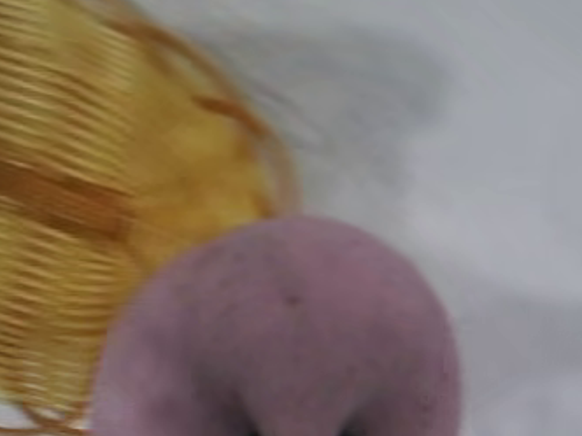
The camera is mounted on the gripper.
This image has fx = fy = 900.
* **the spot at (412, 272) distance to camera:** 25.3 cm.
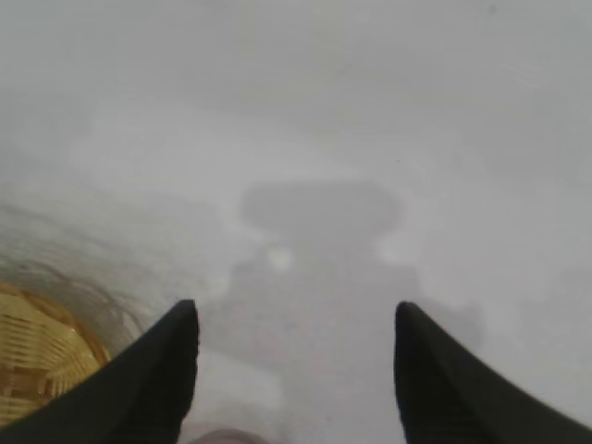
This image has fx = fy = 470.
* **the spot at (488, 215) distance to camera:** 24.4 cm.
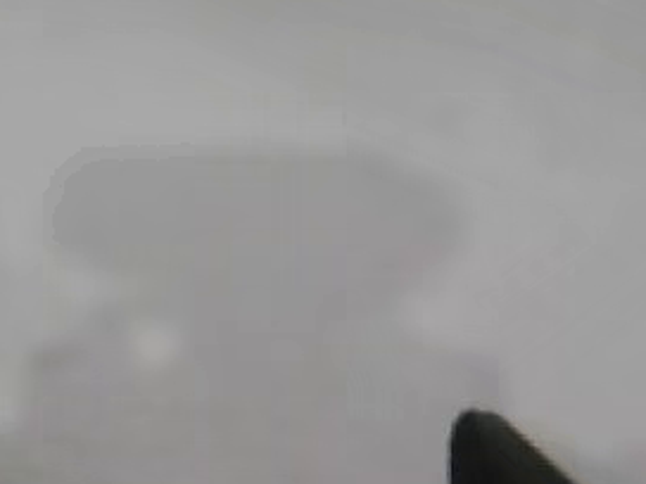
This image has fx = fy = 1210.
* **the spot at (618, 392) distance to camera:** 25.3 cm.
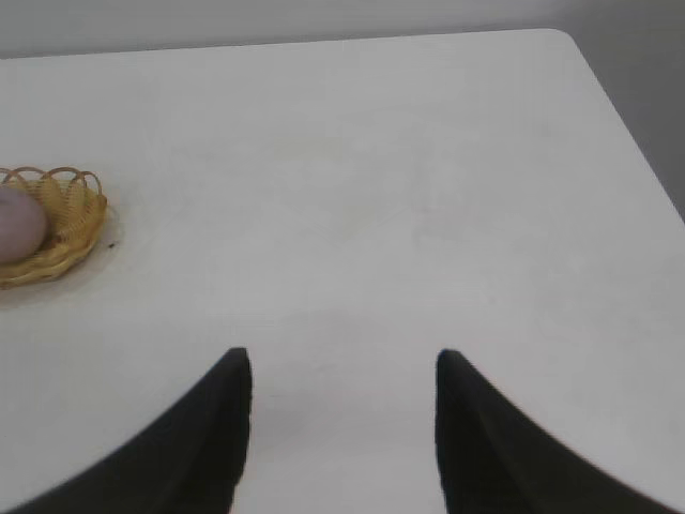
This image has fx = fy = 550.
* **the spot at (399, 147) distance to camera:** 53.2 cm.
